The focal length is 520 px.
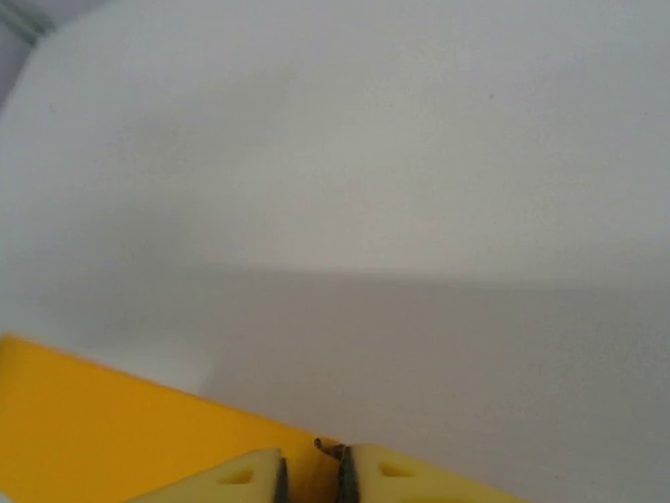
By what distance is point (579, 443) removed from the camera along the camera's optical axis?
6.54 inches

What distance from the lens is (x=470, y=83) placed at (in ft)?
0.856

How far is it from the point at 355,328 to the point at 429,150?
0.306 ft

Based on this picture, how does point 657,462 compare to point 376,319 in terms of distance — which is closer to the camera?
point 657,462

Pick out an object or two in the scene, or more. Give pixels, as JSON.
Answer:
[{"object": "box", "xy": [110, 436]}]

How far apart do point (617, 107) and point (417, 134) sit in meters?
0.087

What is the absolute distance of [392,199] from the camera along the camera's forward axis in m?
0.253

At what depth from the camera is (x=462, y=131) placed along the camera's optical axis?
250 mm

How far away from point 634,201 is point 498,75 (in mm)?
95

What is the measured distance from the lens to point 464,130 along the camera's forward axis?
0.819 feet

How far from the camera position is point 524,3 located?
0.872ft

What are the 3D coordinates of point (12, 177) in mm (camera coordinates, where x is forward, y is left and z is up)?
(532, 337, 78)

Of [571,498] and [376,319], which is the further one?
[376,319]

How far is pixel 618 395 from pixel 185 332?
0.210 m

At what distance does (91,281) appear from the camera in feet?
1.186

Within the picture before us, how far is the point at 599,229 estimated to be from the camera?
19.5 centimetres

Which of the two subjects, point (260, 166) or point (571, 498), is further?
point (260, 166)

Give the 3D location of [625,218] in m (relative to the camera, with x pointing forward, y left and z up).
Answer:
(0.192, -0.105, 0.012)
